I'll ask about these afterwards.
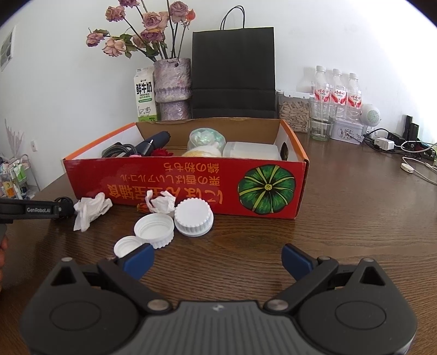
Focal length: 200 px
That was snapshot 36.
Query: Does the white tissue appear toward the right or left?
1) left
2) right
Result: 1)
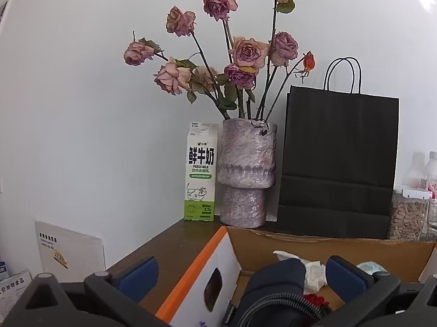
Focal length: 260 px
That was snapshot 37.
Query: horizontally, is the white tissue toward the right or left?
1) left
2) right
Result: 2)
